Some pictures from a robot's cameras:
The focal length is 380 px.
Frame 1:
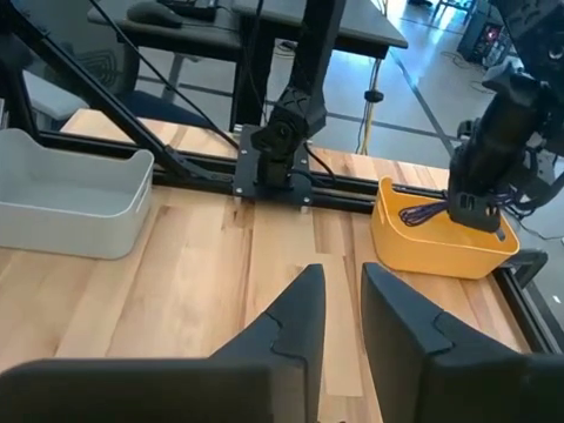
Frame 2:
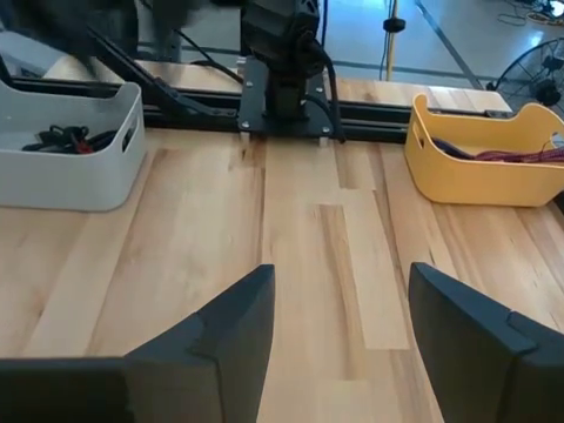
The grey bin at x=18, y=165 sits 37 cm from the gripper's fingertips.
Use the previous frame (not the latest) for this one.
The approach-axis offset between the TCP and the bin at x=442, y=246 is 37 cm.
